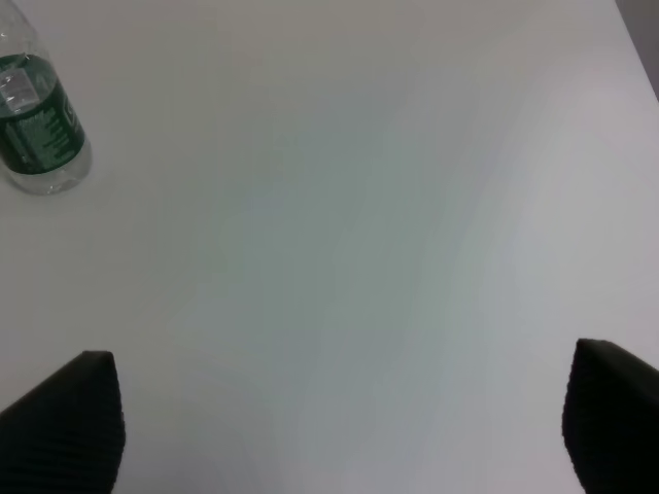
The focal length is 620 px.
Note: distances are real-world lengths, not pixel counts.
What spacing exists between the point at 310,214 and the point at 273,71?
140 mm

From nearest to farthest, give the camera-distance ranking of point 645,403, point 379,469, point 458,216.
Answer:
point 645,403, point 379,469, point 458,216

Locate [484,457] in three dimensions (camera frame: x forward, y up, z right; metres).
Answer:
(0.325, -0.107, 0.082)

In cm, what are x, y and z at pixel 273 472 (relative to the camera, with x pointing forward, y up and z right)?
(31.6, -11.2, -2.7)

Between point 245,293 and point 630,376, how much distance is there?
0.289 m

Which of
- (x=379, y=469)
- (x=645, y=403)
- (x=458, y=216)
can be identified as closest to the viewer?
(x=645, y=403)

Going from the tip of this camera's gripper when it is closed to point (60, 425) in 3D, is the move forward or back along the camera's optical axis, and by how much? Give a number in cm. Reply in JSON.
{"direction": "back", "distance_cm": 2.4}

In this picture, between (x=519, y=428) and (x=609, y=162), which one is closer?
(x=519, y=428)

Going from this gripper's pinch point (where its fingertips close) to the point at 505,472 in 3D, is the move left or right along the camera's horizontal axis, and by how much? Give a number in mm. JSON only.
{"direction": "right", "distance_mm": 87}

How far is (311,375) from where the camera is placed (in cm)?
34.6

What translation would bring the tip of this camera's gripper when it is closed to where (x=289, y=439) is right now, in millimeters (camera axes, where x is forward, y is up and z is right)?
(206, -68, -24)

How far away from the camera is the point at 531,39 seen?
0.526 meters

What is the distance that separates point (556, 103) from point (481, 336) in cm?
21.9

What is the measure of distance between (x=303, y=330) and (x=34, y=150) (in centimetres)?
18.3

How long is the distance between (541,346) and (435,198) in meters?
0.121

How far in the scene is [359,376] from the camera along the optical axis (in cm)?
34.7

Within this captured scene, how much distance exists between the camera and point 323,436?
327 mm

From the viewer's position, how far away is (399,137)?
0.452 meters

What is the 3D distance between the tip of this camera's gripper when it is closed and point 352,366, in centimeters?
23.4

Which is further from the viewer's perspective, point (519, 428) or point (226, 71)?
point (226, 71)

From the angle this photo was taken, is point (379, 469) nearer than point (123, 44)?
Yes

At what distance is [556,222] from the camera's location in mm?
416

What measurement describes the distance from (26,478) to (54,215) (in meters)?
0.337

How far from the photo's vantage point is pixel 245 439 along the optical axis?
325 mm

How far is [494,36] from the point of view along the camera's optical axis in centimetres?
52.6

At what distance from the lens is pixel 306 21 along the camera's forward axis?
52.3cm

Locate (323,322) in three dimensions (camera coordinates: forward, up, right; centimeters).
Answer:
(36.5, -4.2, -0.2)
